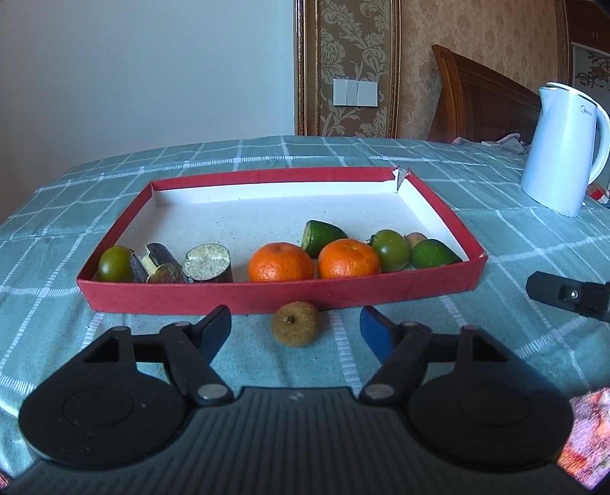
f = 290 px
Looking at this photo, what's the depth of the spot at (405, 351)? No need to be exact. Don't use digits.
Eight centimetres
What's the camera's distance to the spot at (172, 99)? No need to be exact. Don't use digits.
Seventy centimetres
Is the spot at (286, 243) farther from the camera than the spot at (408, 101), or is it the other way around?
The spot at (408, 101)
What's the camera's distance to the spot at (232, 305)? No need to be exact. Don't use digits.
Eighteen centimetres
What is the distance between the camera and the spot at (257, 377)? No need to be exact. Don't use digits.
Fifteen centimetres
Give the depth of the spot at (362, 61) relative to the camera. No need to be exact. Don't use digits.
Seventy-eight centimetres
